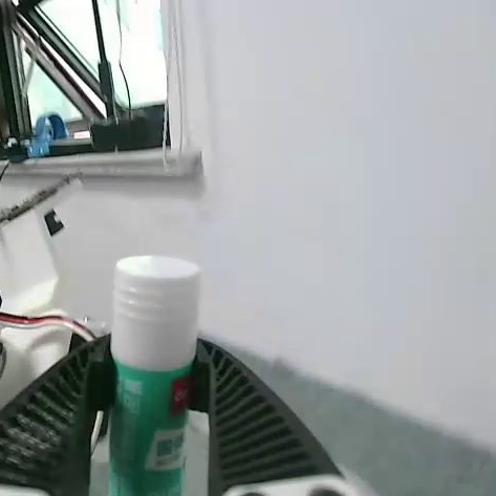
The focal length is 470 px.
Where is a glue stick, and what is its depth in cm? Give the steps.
Location: (152, 347)
Opposite edges: (115, 378), (189, 381)
Apparent size = sqrt((189 - 115)**2 + (381 - 378)**2) = 74 px
True size ~ 1.9 cm
Distance from the camera = focal length * true size / apparent size = 470 * 1.9 / 74 = 12.1 cm
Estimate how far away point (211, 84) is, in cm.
59.3
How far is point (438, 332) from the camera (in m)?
0.477
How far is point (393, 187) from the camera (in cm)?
46.3
